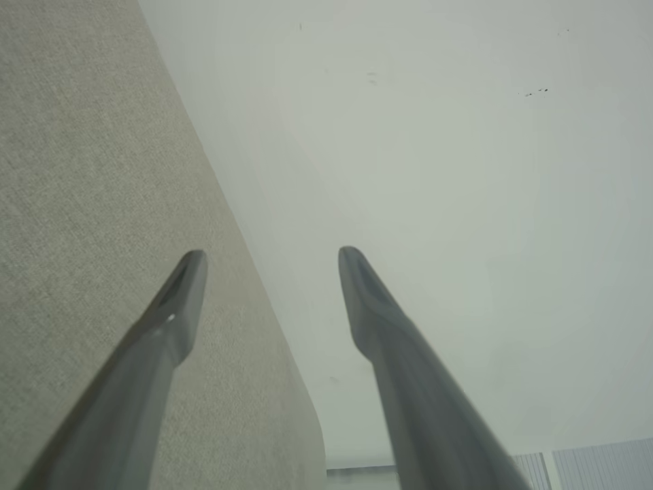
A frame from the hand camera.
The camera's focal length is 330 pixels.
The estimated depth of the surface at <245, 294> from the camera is 41 centimeters.
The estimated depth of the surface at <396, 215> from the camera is 69 centimeters.
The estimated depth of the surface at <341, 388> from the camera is 100 centimeters.
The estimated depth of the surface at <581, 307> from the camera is 86 centimeters.
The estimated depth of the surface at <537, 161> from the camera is 65 centimeters.
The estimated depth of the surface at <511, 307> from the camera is 84 centimeters.
